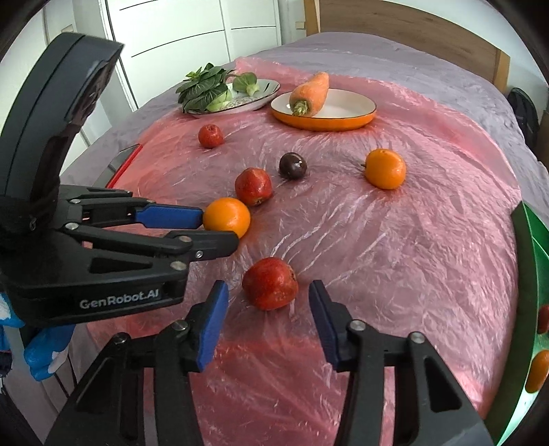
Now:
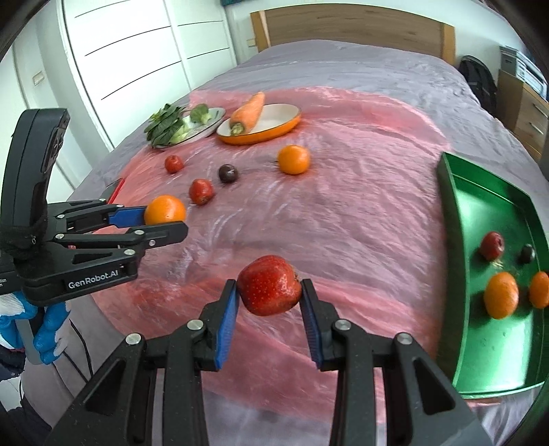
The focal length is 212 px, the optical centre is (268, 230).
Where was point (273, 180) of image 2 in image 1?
[360, 192]
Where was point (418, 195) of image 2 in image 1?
[508, 252]
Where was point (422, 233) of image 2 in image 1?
[507, 301]
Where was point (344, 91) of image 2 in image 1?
[421, 95]
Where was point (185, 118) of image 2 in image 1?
[229, 85]
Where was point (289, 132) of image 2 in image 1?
[364, 127]
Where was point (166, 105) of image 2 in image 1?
[209, 64]
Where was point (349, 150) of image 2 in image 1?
[444, 174]
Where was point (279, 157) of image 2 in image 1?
[366, 161]
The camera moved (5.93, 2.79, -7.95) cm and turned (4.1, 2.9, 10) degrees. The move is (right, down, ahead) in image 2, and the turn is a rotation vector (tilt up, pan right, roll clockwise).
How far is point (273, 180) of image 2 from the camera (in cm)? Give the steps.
In image 1: (360, 192)
Lens distortion: too large to triangulate
Depth by eye: about 25.9 cm
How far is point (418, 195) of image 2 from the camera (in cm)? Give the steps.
In image 1: (508, 252)
Lens distortion: too large to triangulate
Depth by eye: about 19.2 cm
